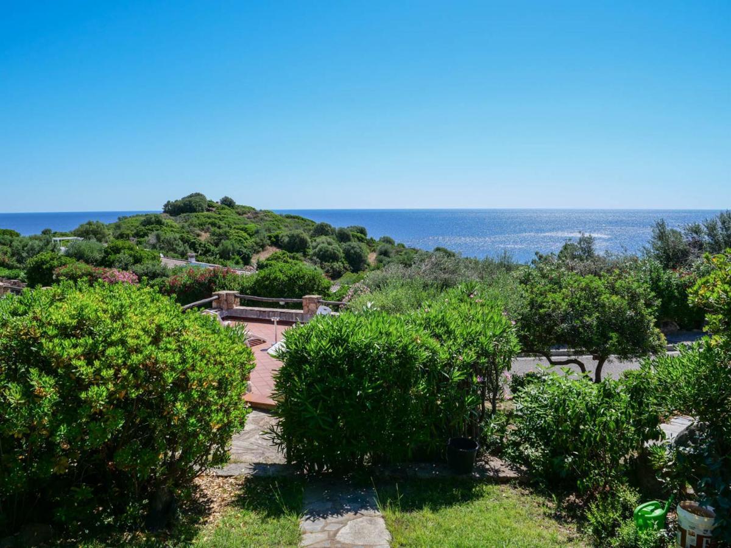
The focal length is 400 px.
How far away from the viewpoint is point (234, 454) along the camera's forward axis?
4.98 metres

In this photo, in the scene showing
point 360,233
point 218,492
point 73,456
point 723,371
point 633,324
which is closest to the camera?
point 73,456

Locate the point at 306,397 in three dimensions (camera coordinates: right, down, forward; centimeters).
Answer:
(-61, 126, 405)

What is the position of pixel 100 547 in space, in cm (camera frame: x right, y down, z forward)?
(-192, 198, 288)

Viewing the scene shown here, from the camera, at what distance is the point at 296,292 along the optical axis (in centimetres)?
1443

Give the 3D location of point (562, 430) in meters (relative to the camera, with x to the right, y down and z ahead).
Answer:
(2.08, 1.65, 4.19)

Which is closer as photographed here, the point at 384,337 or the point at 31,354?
the point at 31,354

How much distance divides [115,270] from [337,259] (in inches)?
1057

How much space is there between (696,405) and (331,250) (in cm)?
3914

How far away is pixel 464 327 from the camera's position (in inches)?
187

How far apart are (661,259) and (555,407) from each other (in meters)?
17.2

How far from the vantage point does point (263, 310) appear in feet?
42.1

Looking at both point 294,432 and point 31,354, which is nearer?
point 31,354

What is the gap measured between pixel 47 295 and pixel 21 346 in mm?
760

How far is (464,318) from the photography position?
5277 millimetres

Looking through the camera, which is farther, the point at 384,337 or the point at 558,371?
the point at 558,371

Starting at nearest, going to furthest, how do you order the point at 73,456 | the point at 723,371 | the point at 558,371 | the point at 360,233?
the point at 73,456
the point at 723,371
the point at 558,371
the point at 360,233

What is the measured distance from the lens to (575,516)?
3814 mm

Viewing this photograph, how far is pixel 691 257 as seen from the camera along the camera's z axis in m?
16.5

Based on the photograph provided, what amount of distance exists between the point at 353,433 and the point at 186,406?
183 cm

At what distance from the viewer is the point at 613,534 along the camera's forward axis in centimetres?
348

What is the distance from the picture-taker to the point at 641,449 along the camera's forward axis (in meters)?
4.12

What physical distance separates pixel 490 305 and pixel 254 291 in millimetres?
10553
